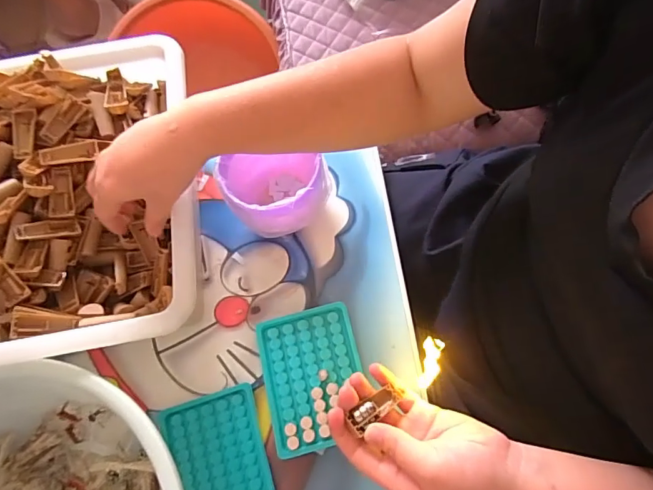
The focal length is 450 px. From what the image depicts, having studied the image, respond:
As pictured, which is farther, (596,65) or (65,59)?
(65,59)

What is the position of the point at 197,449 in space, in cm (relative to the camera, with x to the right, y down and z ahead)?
(-12.6, 20.1, 45.2)

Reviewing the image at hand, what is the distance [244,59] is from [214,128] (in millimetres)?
599

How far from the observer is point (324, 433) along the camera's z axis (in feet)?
1.38

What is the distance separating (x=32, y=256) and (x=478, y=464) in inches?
16.49

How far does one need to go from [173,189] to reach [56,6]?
3.681ft

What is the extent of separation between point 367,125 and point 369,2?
1.397ft

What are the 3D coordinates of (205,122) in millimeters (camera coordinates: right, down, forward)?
(-94, -96, 361)

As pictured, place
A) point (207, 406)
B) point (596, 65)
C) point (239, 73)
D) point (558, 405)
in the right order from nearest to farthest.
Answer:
point (596, 65), point (558, 405), point (207, 406), point (239, 73)

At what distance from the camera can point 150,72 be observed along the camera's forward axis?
0.52m

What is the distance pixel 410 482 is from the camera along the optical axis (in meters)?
0.31

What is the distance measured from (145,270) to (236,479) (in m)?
0.22

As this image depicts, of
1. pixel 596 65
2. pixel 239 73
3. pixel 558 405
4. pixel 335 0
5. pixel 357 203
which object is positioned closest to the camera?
pixel 596 65

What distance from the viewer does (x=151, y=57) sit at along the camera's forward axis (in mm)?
504

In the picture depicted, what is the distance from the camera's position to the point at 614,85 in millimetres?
232

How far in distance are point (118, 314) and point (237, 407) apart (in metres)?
0.15

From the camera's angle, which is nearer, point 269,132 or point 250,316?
point 269,132

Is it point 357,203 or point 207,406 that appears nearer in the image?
point 207,406

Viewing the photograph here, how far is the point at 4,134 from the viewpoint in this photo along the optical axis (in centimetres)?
45.8

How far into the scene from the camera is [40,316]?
40.9 centimetres

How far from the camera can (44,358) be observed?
39.3cm

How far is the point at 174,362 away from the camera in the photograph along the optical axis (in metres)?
0.49

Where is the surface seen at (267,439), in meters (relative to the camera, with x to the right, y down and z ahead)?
(-0.058, 0.195, 0.458)
